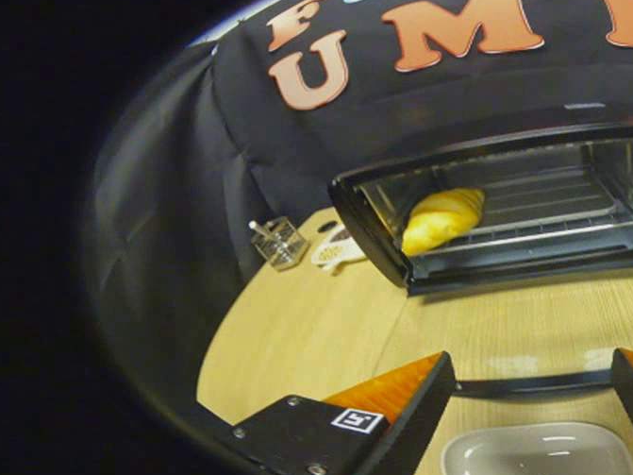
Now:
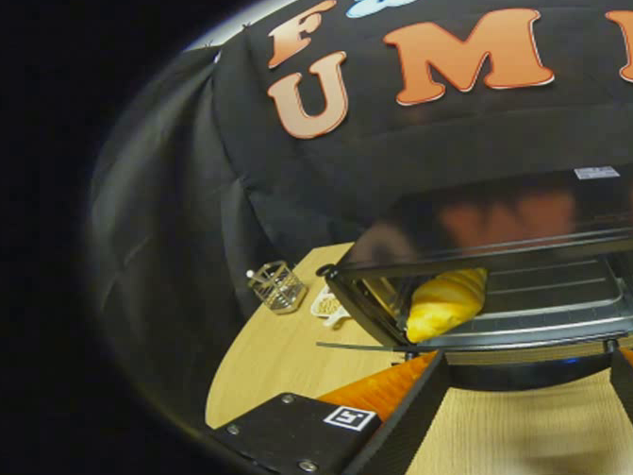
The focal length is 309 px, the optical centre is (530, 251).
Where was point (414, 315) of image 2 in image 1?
[411, 226]
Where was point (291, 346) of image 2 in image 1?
[290, 299]
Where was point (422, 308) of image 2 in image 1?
[419, 219]
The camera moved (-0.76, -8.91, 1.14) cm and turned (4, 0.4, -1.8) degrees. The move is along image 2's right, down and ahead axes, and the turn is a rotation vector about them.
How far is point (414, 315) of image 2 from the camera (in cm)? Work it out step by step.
In image 1: (411, 226)
Lens distortion: too large to triangulate
Estimated depth ≈ 29.9 cm
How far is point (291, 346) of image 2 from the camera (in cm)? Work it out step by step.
In image 1: (290, 299)
Lens distortion: too large to triangulate
Estimated depth ≈ 40.6 cm
